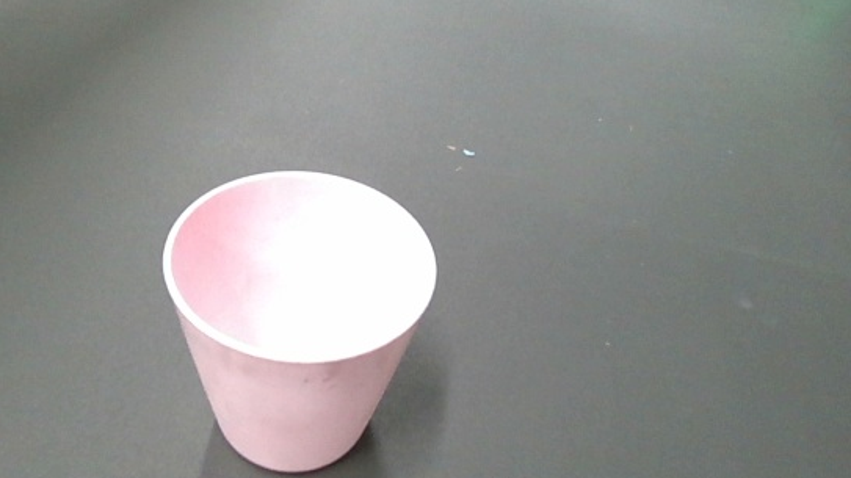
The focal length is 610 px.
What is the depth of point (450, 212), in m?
0.318
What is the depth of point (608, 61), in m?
0.464
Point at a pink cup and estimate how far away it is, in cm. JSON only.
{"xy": [303, 273], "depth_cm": 21.6}
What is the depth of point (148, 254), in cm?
27.3
